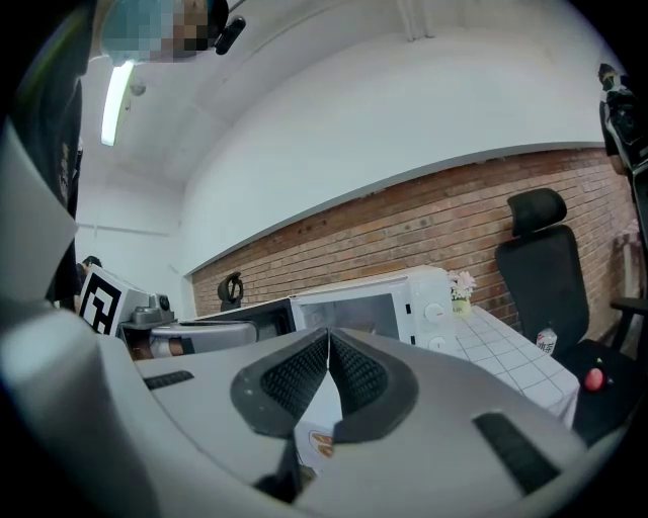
The z-distance from the camera to the spot at pixel (459, 270) is 59.7 centimeters.
Measured from the camera, the spot at pixel (314, 285) is 96.9 centimeters away.
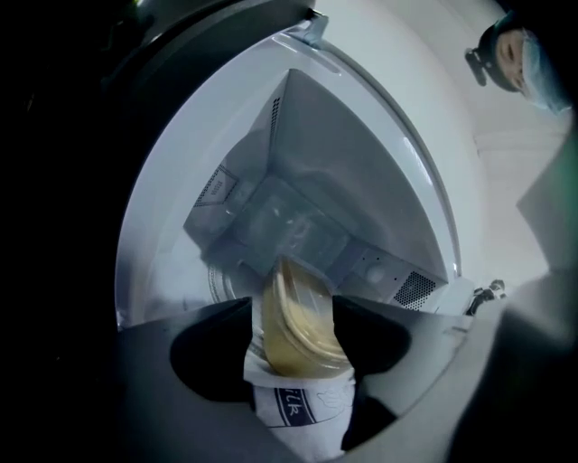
The z-distance from the camera to the spot at pixel (280, 113) is 8.1 centimeters.
Measured from the camera, the spot at pixel (322, 211) is 32.8 centimeters away.
